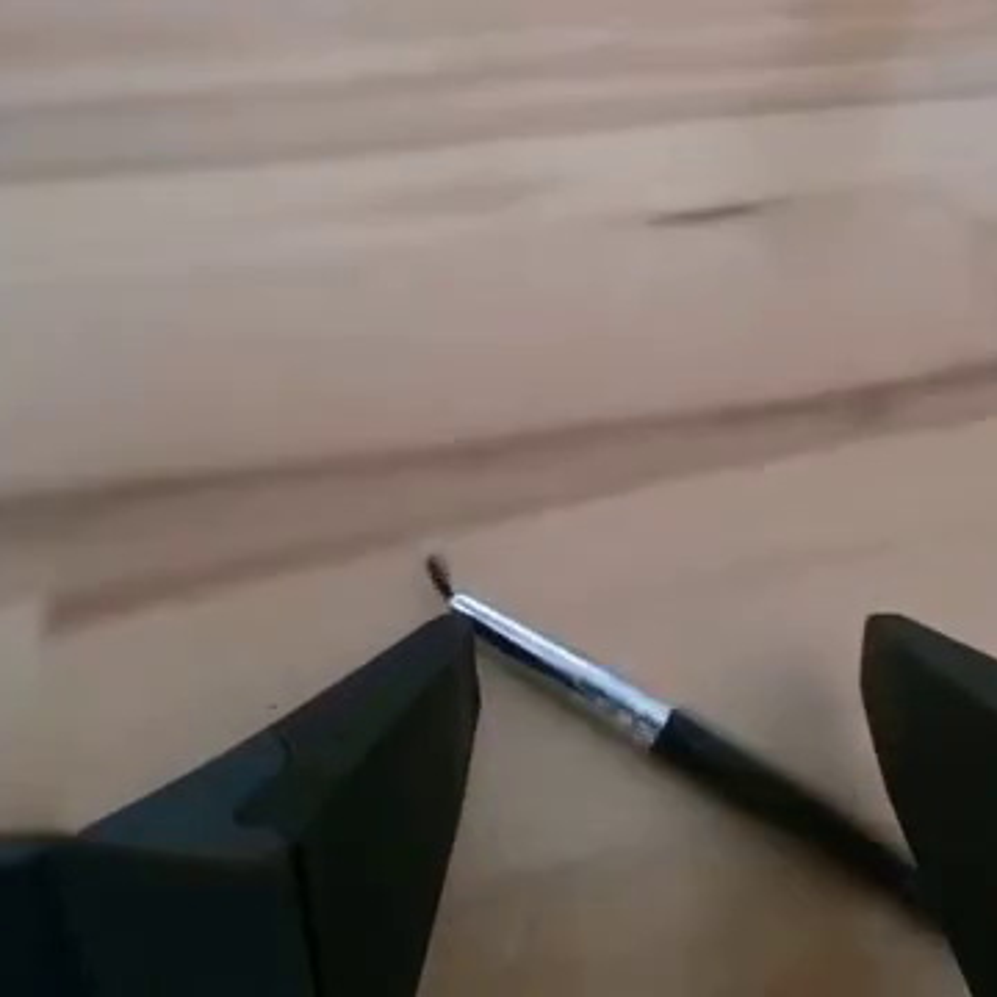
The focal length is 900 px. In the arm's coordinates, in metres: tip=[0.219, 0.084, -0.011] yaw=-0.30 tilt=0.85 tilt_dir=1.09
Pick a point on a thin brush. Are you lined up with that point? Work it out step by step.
Thin brush: pixel (630, 710)
Spot straight below the gripper: (674, 666)
Error right in the image: about -0.006 m
Error up in the image: about -0.006 m
Image right, in the arm's axes = (cos(yaw), sin(yaw)) = (cos(-0.30), sin(-0.30)) = (0.955, -0.296)
Image up, in the arm's axes = (-sin(yaw), cos(yaw)) = (0.296, 0.955)
Move = error right * image right + error up * image up = -0.006 * (0.955, -0.296) + (-0.006) * (0.296, 0.955) = (-0.008, -0.004) m
Goal = tip + move = (0.219, 0.084) + (-0.008, -0.004) = (0.211, 0.080) m
Length of the move = sqrt((-0.008)^2 + (-0.004)^2) = 0.009 m
Lined up (within 0.02 m)? 0.009 < 0.02, so yes
